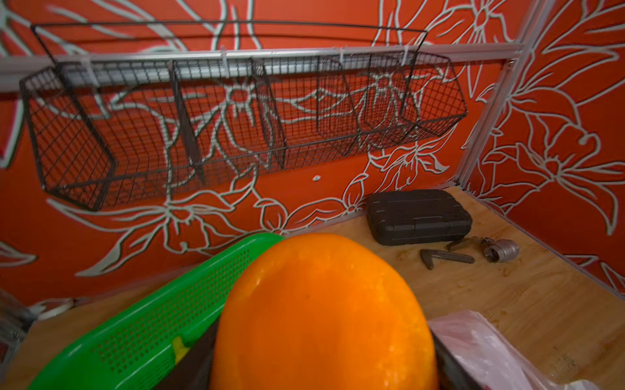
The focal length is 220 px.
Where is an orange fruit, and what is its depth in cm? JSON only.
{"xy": [324, 324], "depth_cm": 6.5}
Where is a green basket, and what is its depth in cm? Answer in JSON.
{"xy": [122, 356], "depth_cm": 33.4}
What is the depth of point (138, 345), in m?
0.345
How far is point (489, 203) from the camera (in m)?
0.757
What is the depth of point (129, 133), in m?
0.336
